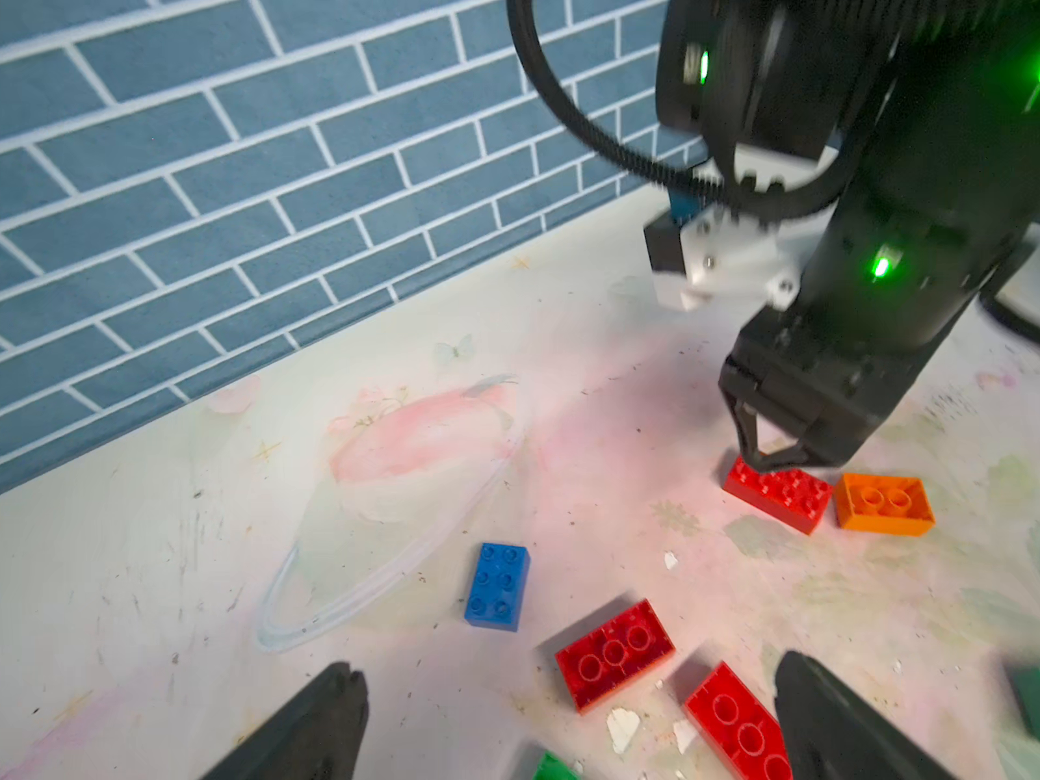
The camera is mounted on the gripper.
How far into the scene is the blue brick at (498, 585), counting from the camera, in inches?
11.1 inches

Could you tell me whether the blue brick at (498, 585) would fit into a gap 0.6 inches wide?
no

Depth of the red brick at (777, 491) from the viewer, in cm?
30.0 centimeters

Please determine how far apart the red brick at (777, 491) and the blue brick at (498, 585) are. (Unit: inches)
7.7 inches

